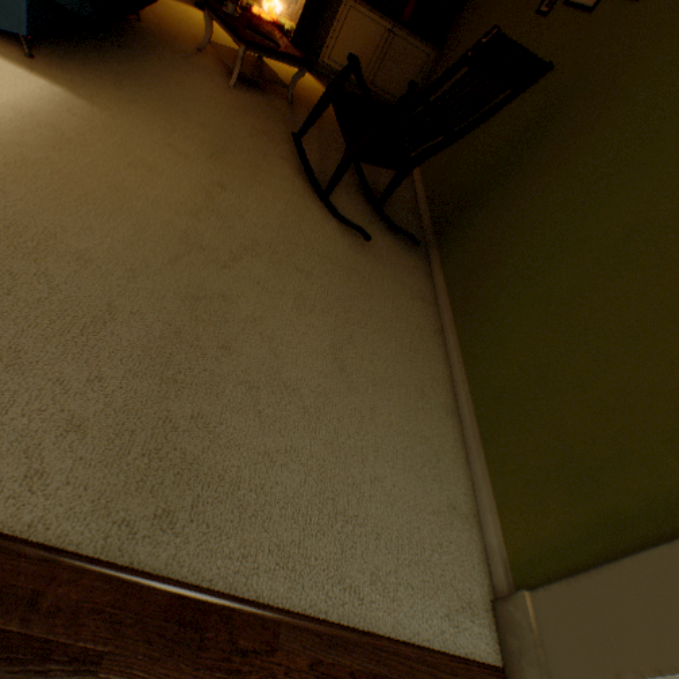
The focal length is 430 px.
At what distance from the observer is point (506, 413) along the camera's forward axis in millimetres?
1721

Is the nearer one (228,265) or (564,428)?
(564,428)

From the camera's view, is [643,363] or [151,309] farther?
[151,309]

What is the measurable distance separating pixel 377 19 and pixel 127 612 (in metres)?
5.62

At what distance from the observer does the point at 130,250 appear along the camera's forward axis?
64.9 inches

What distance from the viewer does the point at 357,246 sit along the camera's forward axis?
2600mm

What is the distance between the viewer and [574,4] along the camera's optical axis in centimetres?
256

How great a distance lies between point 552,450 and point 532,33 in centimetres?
280

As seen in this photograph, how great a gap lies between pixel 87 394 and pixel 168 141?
5.73 feet

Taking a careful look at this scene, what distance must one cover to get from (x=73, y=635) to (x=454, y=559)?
3.64 feet

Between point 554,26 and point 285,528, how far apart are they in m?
3.13

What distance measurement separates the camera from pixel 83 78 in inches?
93.2

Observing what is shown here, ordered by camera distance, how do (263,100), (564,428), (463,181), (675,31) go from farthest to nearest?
1. (263,100)
2. (463,181)
3. (675,31)
4. (564,428)

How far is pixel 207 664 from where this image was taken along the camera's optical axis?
0.91m

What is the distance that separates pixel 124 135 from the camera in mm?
2185

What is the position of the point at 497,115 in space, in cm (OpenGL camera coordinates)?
(100, 144, -292)

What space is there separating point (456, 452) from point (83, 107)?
249 centimetres

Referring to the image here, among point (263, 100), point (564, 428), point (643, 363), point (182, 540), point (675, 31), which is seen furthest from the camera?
point (263, 100)

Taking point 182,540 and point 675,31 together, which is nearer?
point 182,540

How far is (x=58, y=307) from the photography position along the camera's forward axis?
52.0 inches

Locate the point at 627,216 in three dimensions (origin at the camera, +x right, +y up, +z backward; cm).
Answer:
(99, 42, -160)

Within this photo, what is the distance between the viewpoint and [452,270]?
2605 millimetres

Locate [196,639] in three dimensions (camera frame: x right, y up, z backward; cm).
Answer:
(-33, -68, -93)
